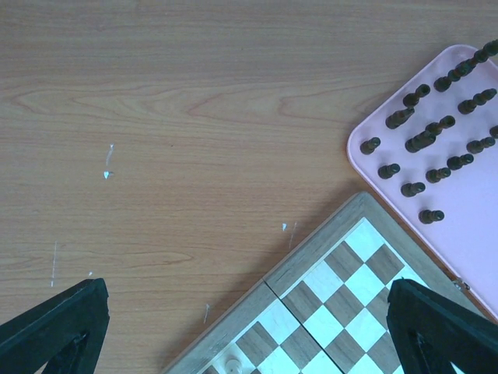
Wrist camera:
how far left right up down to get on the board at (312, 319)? 6.3 centimetres to the right and 16.9 centimetres down, then it's aligned.
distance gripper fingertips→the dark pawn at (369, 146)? approx 28.8 centimetres
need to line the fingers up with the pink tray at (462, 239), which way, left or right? Right!
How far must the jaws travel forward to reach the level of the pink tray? 21.2 centimetres in the pointing direction.
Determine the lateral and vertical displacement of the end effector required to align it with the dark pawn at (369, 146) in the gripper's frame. Aligning the claw with the dark pawn at (369, 146) in the gripper's frame takes 13.4 centimetres to the right and 2.7 centimetres down.
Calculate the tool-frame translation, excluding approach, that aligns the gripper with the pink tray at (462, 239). In the gripper frame, pointing the fingers straight at the pink tray at (462, 239) calls for a shift of 24.1 centimetres to the right and 12.3 centimetres down.
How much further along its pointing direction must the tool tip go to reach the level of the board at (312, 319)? 14.4 centimetres along the approach axis.
